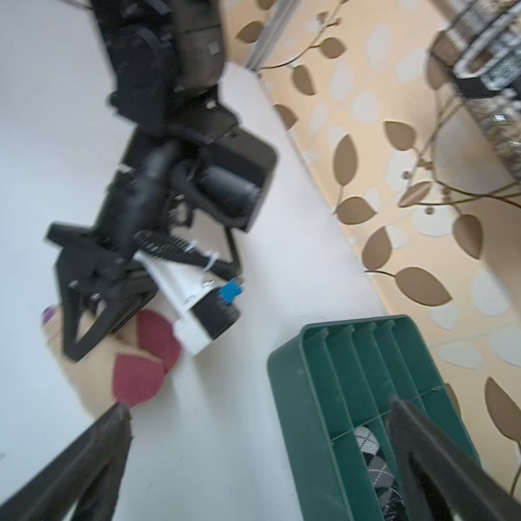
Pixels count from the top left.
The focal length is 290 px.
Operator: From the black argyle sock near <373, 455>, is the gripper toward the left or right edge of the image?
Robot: left
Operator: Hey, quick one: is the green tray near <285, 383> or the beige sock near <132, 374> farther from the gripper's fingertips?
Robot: the green tray
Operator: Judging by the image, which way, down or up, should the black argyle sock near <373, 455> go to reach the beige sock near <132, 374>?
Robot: up
